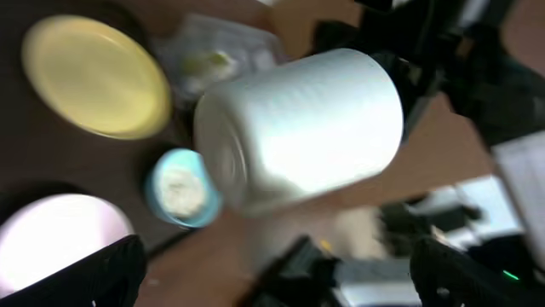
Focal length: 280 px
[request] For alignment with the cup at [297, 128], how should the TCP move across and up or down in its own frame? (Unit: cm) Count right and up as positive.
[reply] 1, 3
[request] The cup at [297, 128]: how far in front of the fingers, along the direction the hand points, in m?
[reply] 0.05
